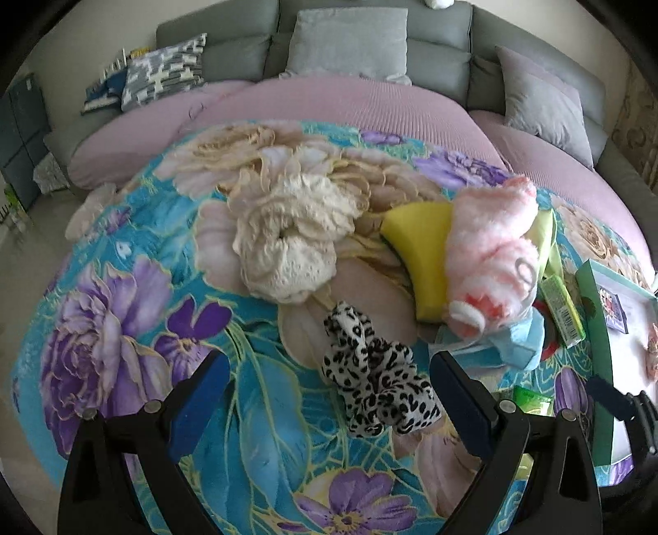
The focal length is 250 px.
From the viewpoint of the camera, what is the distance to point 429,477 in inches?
4.42

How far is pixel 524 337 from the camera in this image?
0.334 ft

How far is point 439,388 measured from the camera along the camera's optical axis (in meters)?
0.098

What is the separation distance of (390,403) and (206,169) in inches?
12.06

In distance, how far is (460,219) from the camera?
0.151m

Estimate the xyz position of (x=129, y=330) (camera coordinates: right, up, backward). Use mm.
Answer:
(-161, -38, -156)

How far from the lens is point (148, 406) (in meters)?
0.062

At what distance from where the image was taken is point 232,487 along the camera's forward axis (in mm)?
106

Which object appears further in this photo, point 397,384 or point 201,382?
point 397,384

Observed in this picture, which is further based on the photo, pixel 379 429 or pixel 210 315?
pixel 210 315

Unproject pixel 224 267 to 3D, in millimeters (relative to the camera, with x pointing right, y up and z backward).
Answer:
(-83, 13, -191)

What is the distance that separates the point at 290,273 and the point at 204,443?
0.405 ft

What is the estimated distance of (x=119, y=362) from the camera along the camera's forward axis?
14.0cm

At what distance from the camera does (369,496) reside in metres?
0.108

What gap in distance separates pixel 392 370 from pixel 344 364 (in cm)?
2.7

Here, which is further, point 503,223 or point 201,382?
point 503,223

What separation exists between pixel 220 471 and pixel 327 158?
1.044 ft
